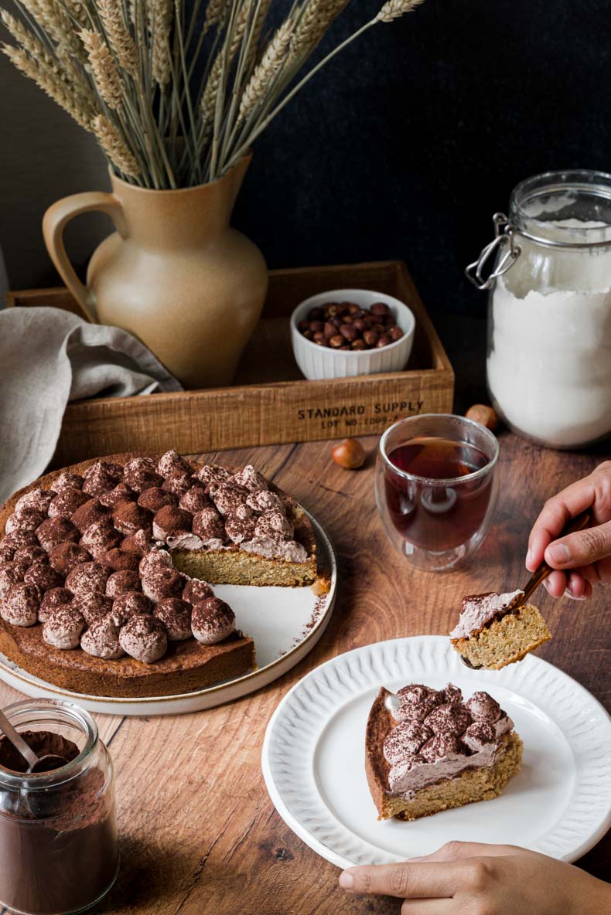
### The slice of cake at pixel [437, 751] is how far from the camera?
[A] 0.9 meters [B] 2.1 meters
A

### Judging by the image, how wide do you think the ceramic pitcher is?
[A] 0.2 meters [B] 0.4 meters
A

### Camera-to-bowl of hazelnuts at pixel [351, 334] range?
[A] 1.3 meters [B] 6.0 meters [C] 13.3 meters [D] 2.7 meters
A

